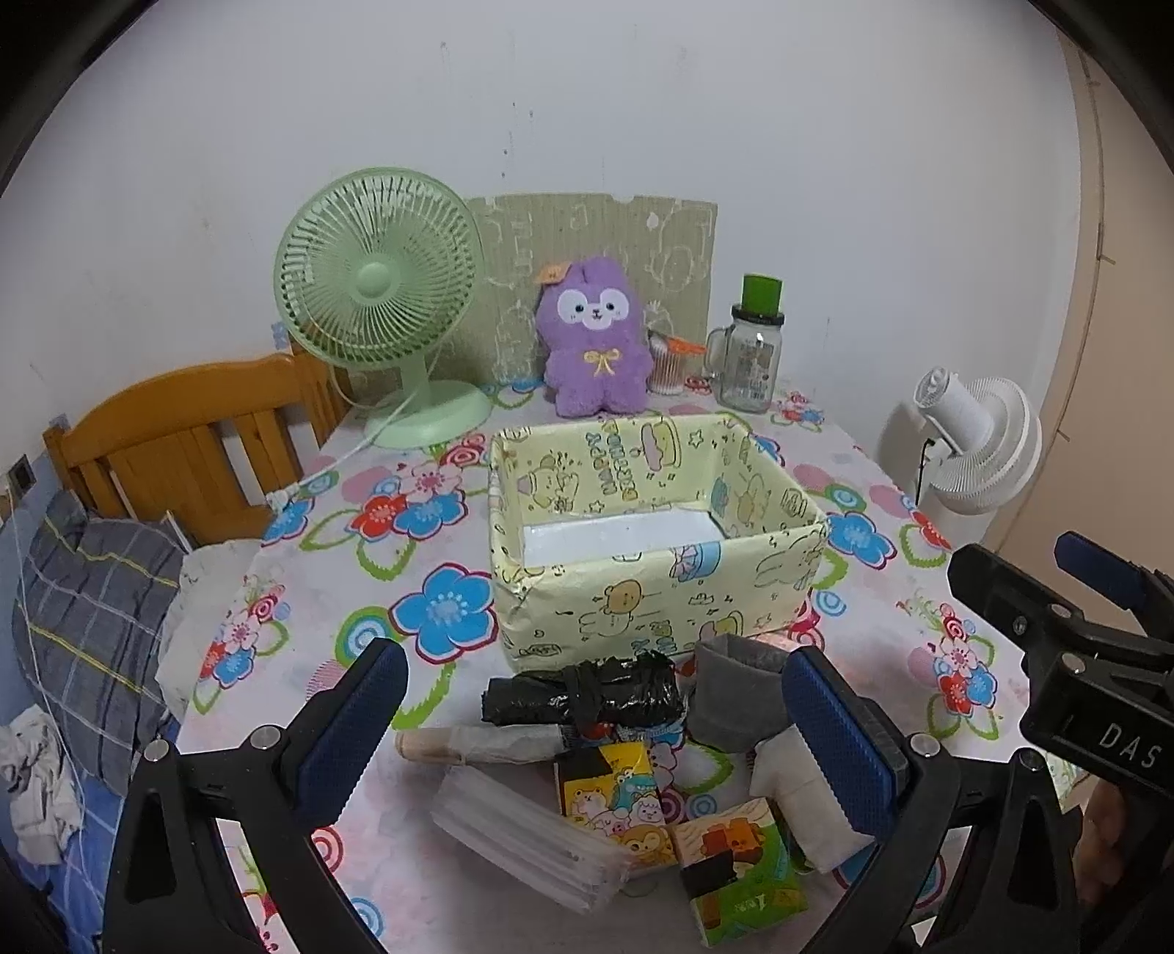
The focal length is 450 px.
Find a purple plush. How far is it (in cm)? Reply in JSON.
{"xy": [595, 346], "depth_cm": 52.7}
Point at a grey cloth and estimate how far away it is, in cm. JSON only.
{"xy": [734, 690], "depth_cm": 21.7}
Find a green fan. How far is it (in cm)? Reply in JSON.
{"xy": [382, 309], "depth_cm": 36.8}
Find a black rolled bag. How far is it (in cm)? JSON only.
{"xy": [588, 698], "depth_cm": 22.8}
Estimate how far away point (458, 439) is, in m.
0.525
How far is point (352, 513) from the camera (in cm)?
40.7
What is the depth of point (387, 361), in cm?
42.9
